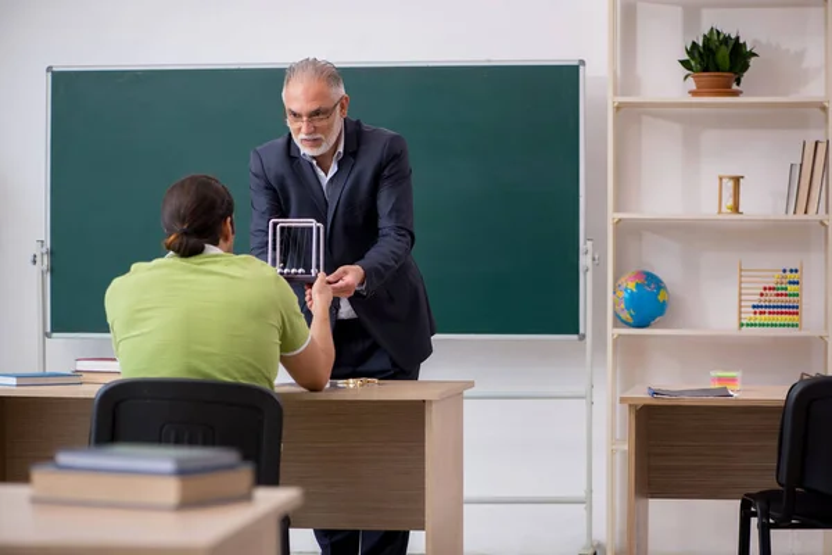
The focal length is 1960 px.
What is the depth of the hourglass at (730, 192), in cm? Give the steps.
Edges: (731, 174), (730, 214)
True size ≈ 15.1 cm
Size in pixels = √((731 − 730)² + (214 − 174)²) = 40 px
Distance = focal length × true size ÷ size in pixels = 1960 × 15.1 ÷ 40 = 739.9 cm
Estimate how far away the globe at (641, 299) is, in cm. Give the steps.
Edges: (641, 269), (641, 328)
True size ≈ 22.5 cm
Size in pixels = 328 − 269 = 59 px
Distance = focal length × true size ÷ size in pixels = 1960 × 22.5 ÷ 59 = 747.5 cm
